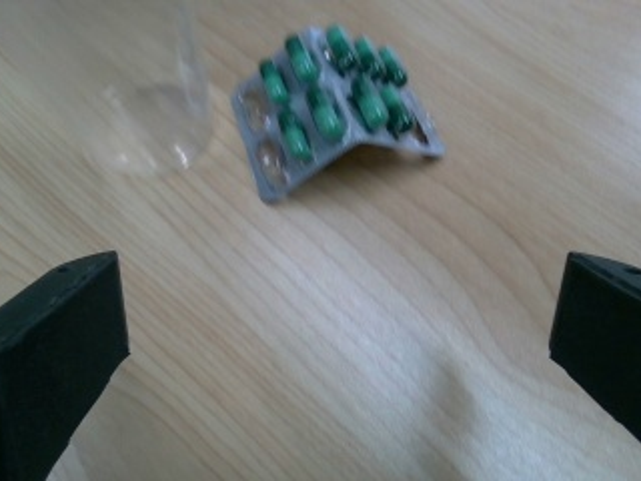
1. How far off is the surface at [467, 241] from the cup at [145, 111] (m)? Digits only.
0.134
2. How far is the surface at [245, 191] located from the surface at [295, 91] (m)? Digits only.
0.040
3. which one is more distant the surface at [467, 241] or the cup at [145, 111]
cup at [145, 111]
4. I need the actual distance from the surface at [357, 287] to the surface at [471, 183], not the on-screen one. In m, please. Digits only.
0.059
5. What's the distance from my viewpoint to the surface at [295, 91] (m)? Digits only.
0.156
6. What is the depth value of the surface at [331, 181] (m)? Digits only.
0.159
